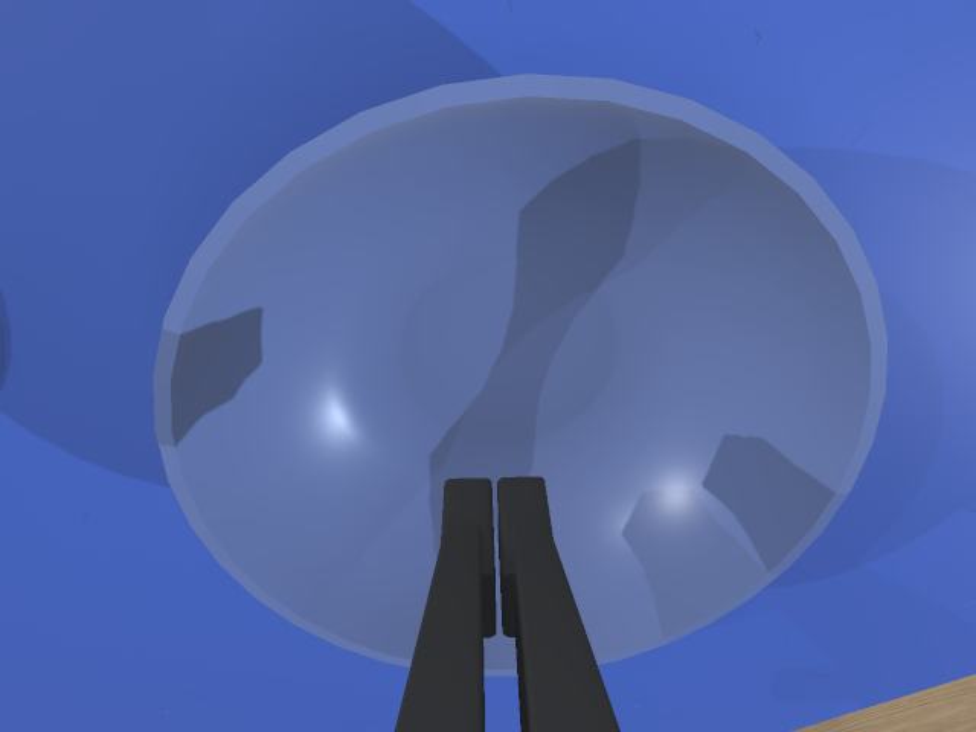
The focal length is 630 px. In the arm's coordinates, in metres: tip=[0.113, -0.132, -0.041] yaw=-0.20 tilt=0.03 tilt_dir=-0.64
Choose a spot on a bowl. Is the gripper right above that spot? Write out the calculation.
Bowl: at (522, 346)
Spot straight below the gripper: (482, 361)
Gap right in the picture ≈ 0.010 m
Gap up in the picture ≈ 0.004 m
Picture right, in the arm's axes = (cos(yaw), sin(yaw)) = (cos(-0.20), sin(-0.20)) = (0.980, -0.199)
Picture up, in the arm's axes = (-sin(yaw), cos(yaw)) = (0.199, 0.980)
Move = gap right × picture right + gap up × picture up = 0.010 × (0.980, -0.199) + 0.004 × (0.199, 0.980) = (0.011, 0.002) m
Goal = tip + move = (0.113, -0.132) + (0.011, 0.002) = (0.124, -0.130) m
Length of the move = √(0.011² + 0.002²) = 0.011 m
Lined up (within 0.02 m)? 0.011 < 0.02, so yes
